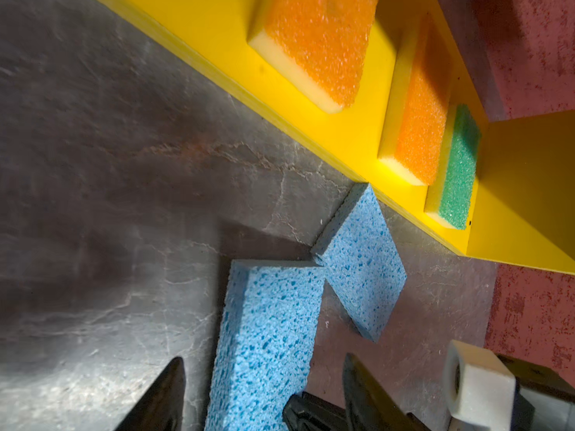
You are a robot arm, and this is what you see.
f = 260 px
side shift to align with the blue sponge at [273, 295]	Right: 7 millimeters
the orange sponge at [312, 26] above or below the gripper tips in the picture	Above
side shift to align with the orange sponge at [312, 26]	Right: 27 millimeters
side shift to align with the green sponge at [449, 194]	Right: 198 millimeters
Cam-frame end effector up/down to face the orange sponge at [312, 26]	Up
